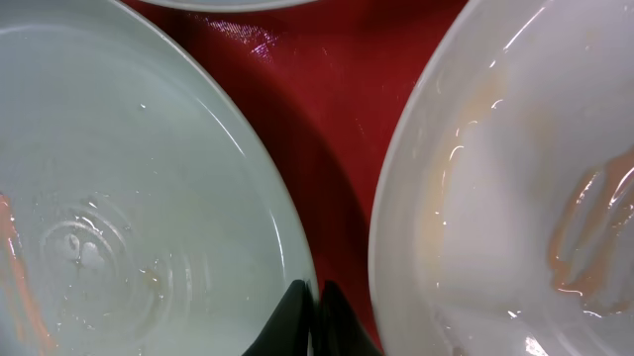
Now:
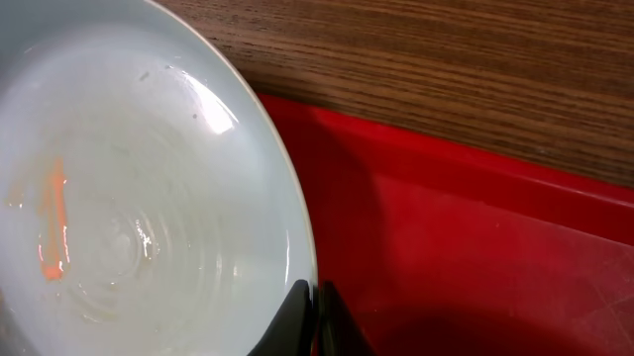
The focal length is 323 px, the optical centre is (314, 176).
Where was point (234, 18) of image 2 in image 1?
out of view
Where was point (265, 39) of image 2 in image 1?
out of view
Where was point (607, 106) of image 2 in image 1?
out of view
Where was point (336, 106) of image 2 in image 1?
out of view
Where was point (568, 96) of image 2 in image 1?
out of view
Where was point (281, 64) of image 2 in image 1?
out of view
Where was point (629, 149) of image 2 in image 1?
out of view
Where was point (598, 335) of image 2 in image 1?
out of view
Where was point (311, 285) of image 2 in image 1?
on the gripper
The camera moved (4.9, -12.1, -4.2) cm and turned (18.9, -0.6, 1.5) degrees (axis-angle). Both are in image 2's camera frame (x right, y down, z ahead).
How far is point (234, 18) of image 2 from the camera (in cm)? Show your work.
Same point in image 1: out of view, so can't triangulate
Depth by eye: about 13.2 cm
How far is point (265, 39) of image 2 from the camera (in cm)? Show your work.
Same point in image 1: out of view, so can't triangulate
Depth by eye: about 12.9 cm
